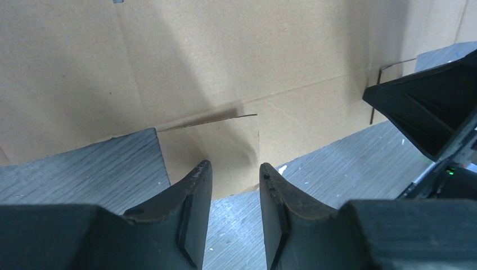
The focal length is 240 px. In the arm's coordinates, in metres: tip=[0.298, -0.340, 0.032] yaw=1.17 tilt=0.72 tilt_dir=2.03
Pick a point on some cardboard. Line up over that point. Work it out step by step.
Cardboard: at (116, 68)
Where the gripper would land: (225, 158)
Offset right in the image ≈ -0.055 m
Offset up in the image ≈ 0.058 m
Image right, in the arm's axes = (cos(yaw), sin(yaw)) = (cos(1.17), sin(1.17)) = (0.390, 0.921)
Image up, in the arm's axes = (-sin(yaw), cos(yaw)) = (-0.921, 0.390)
Move = offset right · image right + offset up · image up = -0.055 · (0.390, 0.921) + 0.058 · (-0.921, 0.390) = (-0.075, -0.028) m
New position = tip + move = (0.298, -0.340) + (-0.075, -0.028) = (0.223, -0.368) m
Length of the move = √((-0.075)² + (-0.028)²) = 0.080 m
Lined up to begin with (within 0.02 m)? 0.080 ≥ 0.02, so no
